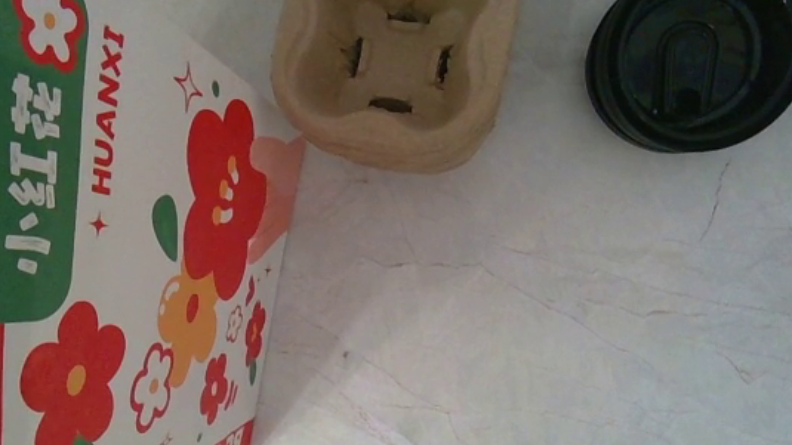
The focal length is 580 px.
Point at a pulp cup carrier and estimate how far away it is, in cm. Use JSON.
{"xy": [397, 48], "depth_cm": 30.0}
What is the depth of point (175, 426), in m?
0.244
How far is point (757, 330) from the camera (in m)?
0.296
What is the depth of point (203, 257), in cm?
24.8
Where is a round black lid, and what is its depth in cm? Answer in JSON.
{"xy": [693, 48], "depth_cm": 28.2}
